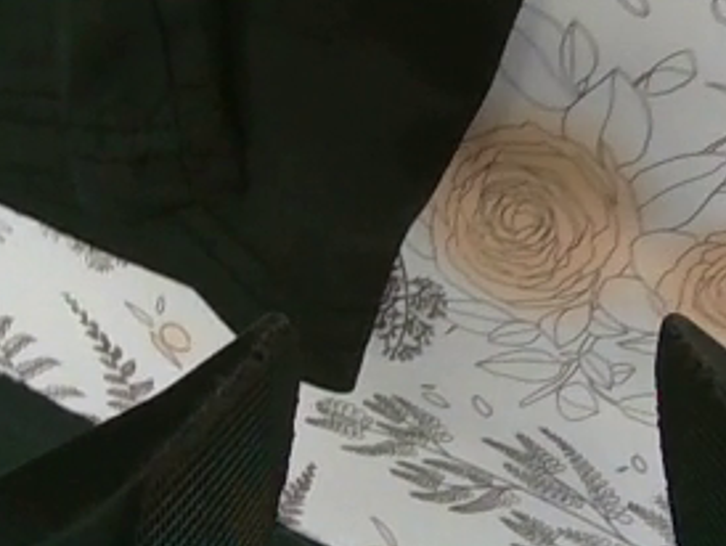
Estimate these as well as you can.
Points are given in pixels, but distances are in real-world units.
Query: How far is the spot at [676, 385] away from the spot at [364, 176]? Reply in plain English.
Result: My estimate is 82 mm.
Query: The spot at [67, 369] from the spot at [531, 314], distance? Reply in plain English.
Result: ~119 mm
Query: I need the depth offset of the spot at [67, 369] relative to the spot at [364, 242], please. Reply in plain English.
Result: My estimate is 61 mm.
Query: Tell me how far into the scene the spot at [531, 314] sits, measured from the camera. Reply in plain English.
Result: Somewhere near 204 mm.
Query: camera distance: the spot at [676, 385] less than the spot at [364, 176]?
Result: Yes
